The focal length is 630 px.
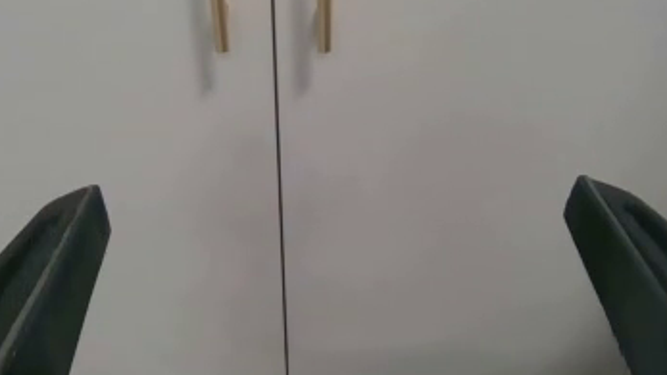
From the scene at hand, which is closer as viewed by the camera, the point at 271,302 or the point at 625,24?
the point at 625,24

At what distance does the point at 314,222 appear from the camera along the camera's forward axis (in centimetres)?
59.0

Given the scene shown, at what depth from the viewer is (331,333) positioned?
67.1 centimetres

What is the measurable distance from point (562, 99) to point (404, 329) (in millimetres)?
286

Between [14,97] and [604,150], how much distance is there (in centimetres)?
50.1

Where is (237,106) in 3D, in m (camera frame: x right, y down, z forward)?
(-0.081, -0.067, 0.524)

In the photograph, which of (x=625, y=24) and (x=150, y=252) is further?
(x=150, y=252)

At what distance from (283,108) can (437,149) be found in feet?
0.450

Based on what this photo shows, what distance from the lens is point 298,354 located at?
0.689 metres

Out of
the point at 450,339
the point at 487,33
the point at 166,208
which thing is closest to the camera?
the point at 487,33

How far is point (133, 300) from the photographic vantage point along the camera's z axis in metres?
0.636

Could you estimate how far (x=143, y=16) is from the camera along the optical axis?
47.9cm

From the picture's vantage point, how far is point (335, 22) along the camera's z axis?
49.0 centimetres

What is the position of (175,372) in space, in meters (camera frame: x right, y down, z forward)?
(-0.181, 0.210, 0.697)

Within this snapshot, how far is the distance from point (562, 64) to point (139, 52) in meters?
0.333

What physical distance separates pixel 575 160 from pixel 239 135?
0.293 metres

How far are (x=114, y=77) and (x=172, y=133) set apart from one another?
65 millimetres

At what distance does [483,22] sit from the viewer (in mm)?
495

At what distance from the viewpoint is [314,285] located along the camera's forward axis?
63.4cm

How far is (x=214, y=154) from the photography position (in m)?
0.547

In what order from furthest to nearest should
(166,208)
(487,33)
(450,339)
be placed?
(450,339)
(166,208)
(487,33)

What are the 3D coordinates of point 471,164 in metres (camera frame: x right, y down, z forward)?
(0.119, -0.020, 0.563)

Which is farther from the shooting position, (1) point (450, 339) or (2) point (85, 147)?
(1) point (450, 339)
